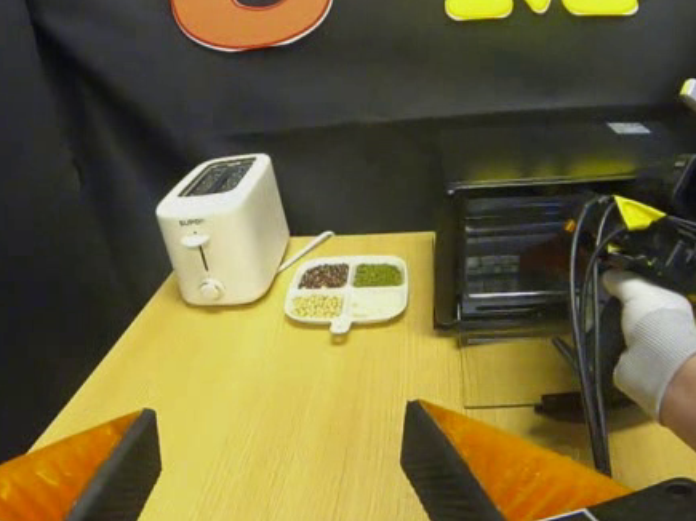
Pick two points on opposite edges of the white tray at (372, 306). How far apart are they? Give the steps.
Physical size ≈ 14.8 cm
Opposite edges: (285, 294), (407, 294)
Apparent size = 407 − 285 = 122 px
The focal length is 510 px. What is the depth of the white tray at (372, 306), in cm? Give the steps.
Distance from the camera = focal length × physical size ÷ apparent size = 510 × 14.8 ÷ 122 = 61.9 cm
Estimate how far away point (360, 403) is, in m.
0.446
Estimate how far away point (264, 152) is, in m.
0.817
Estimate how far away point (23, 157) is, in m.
0.756
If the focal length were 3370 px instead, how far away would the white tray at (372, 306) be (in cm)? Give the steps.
Distance from the camera = focal length × physical size ÷ apparent size = 3370 × 14.8 ÷ 122 = 408.8 cm
